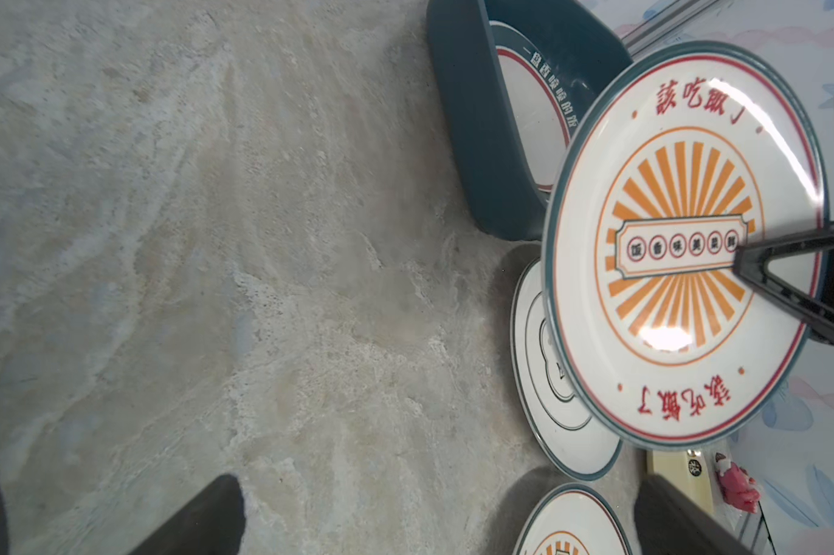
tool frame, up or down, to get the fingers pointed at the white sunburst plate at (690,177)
up
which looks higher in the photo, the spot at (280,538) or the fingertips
the fingertips
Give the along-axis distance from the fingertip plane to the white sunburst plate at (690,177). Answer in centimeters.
14.0 centimeters
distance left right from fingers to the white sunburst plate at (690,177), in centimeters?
right 12.5 centimeters
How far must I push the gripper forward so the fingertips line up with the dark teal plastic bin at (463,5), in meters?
0.285 meters
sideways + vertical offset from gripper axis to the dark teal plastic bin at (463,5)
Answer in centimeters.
right 1.4 centimeters and up 10.9 centimeters
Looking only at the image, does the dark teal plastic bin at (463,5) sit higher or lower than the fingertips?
higher
